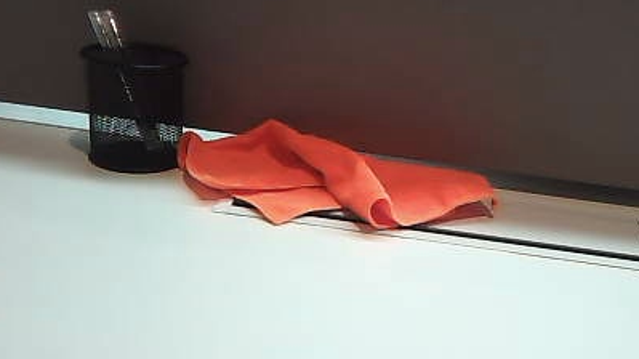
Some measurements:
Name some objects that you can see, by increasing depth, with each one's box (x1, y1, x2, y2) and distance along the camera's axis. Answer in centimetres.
black mesh pen holder: [80, 43, 187, 173]; 64.2 cm
pen: [86, 10, 162, 151]; 66.6 cm
orange cloth: [178, 120, 493, 228]; 67.5 cm

